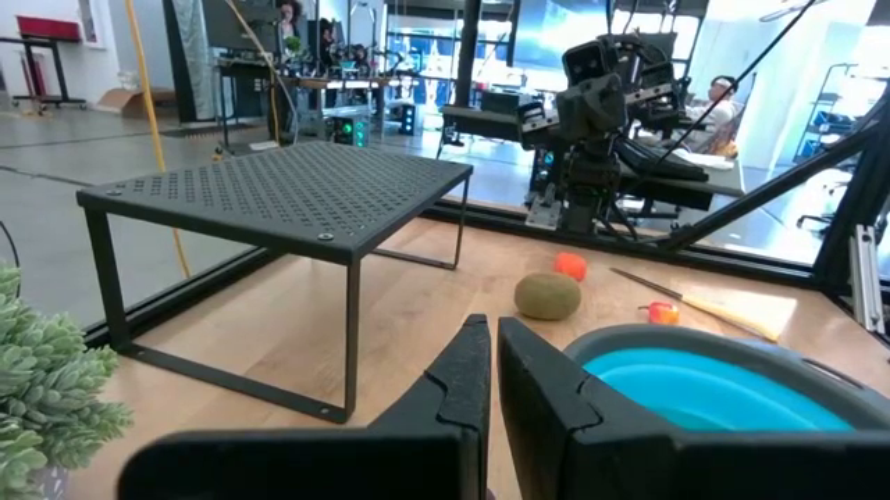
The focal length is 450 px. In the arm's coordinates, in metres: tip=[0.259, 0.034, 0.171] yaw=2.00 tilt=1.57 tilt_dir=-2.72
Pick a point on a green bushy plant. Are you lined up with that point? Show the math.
Green bushy plant: at (57, 422)
Going straight down, the gripper lands: below the picture
Error right in the picture ~ -0.169 m
Error up in the picture ~ 0.059 m
Picture right, in the arm's axes = (cos(yaw), sin(yaw)) = (cos(2.00), sin(2.00)) = (-0.416, 0.909)
Picture up, in the arm's axes = (-sin(yaw), cos(yaw)) = (-0.909, -0.416)
Move = error right * picture right + error up * picture up = -0.169 * (-0.416, 0.909) + 0.059 * (-0.909, -0.416) = (0.017, -0.178) m
Target = tip + move = (0.259, 0.034) + (0.017, -0.178) = (0.276, -0.144) m
Distance to move = sqrt(0.017**2 + (-0.178)**2) = 0.179 m
Lined up (within 0.02 m)? 0.179 >= 0.02, so no
